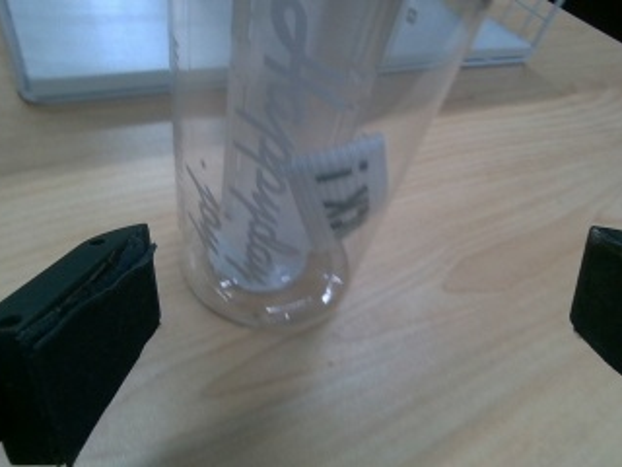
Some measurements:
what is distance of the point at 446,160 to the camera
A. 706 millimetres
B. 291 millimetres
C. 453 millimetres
B
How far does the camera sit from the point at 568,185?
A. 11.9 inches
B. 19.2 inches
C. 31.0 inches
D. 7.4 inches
A
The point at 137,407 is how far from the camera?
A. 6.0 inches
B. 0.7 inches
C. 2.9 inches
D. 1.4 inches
A
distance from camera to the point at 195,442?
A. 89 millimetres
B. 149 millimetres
B
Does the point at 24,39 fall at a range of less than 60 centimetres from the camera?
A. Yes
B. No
A
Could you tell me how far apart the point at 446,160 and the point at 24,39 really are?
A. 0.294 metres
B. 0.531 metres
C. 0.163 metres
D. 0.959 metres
A
